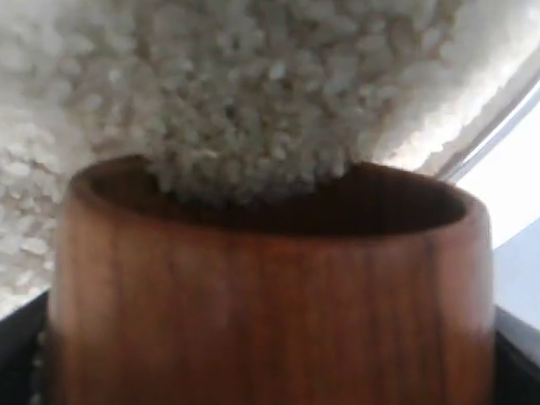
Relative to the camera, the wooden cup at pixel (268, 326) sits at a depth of 0.066 m.
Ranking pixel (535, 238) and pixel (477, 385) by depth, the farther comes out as pixel (535, 238).
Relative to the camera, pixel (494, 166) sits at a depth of 0.269 m.
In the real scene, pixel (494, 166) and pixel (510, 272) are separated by 0.345 m, point to point.
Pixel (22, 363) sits 0.082 m from the camera.
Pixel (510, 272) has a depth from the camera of 0.568 m.
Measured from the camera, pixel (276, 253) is 0.065 m away.
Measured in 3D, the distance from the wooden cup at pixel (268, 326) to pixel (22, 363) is 0.044 m.
